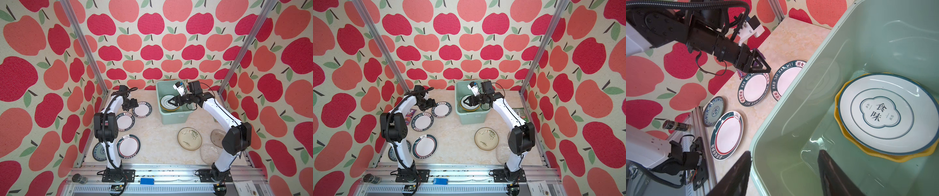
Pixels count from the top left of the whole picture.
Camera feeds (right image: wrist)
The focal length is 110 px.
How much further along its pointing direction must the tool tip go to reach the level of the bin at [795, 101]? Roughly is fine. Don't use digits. Eleven centimetres
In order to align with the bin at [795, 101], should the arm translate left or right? Right
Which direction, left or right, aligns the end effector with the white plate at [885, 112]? Right
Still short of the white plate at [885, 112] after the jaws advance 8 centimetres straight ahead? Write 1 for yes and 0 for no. 1
